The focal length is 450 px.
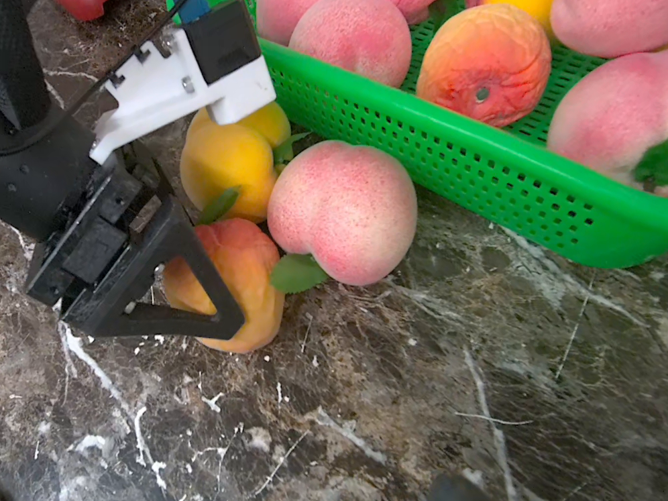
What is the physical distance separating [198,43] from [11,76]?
8.1 centimetres

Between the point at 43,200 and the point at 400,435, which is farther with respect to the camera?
the point at 400,435

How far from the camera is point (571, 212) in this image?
25.7 centimetres

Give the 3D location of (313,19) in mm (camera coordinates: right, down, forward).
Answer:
(-16, -145, 308)

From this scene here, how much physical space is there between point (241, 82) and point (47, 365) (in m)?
0.231

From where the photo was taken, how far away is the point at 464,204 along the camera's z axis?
1.014 ft

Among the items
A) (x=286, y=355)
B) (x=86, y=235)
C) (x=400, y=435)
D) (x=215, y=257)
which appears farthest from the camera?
(x=286, y=355)

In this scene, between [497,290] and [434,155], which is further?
[497,290]

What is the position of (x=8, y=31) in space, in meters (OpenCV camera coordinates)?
(-0.104, -0.066, 0.123)

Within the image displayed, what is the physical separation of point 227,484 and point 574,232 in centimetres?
22.2

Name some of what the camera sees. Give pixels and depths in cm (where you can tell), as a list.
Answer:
- basket [486, 174]
- yellow peach [229, 165]: 26.9 cm
- desk [556, 404]: 26.7 cm

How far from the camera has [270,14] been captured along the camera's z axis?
35.6 cm

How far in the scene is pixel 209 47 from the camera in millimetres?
191

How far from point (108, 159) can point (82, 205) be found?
0.022m

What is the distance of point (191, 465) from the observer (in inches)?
9.94

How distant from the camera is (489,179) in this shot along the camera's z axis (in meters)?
0.266

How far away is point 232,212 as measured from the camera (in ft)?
0.915

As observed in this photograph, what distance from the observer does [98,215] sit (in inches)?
6.52
